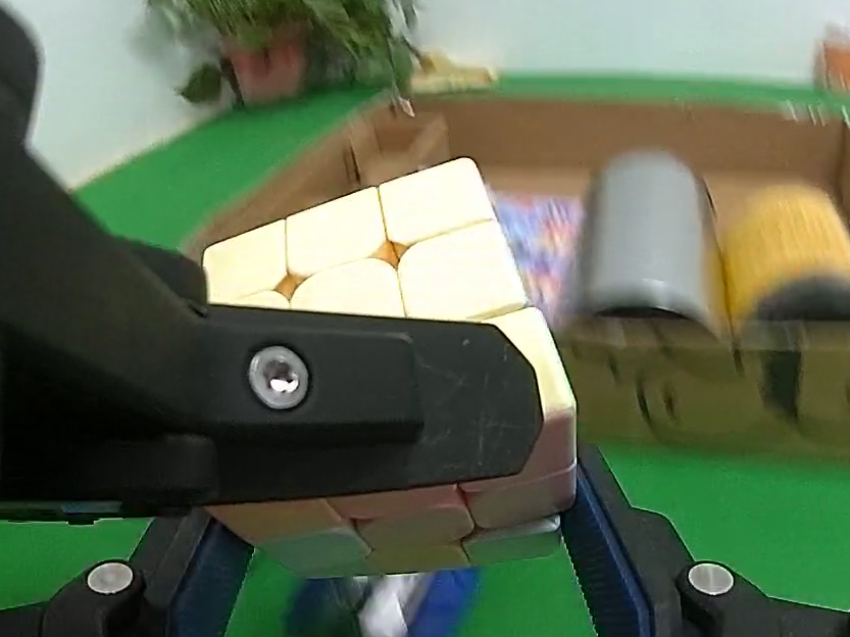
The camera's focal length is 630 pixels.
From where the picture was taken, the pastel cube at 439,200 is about 9.7 cm away.
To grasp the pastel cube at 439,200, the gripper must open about 1.6 cm.
